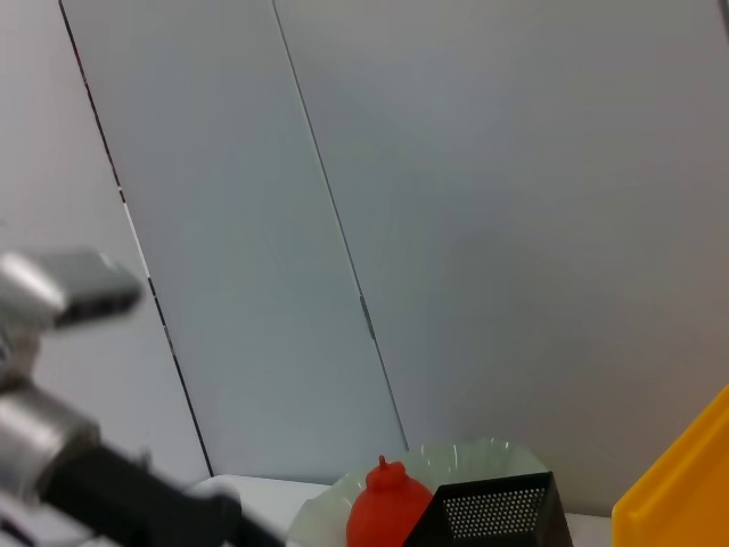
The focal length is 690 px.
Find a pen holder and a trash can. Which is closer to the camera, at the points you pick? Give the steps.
Pen holder: pixel (496, 513), depth ≈ 40.9 cm
Trash can: pixel (684, 490), depth ≈ 34.1 cm
Compare the depths: 34.1 < 40.9
Closer: trash can
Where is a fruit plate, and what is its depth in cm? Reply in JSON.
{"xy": [484, 456], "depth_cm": 63.2}
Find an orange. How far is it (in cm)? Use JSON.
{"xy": [387, 509], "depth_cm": 55.6}
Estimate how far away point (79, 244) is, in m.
0.94
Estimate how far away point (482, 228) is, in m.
0.59
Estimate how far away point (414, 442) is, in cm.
71.8
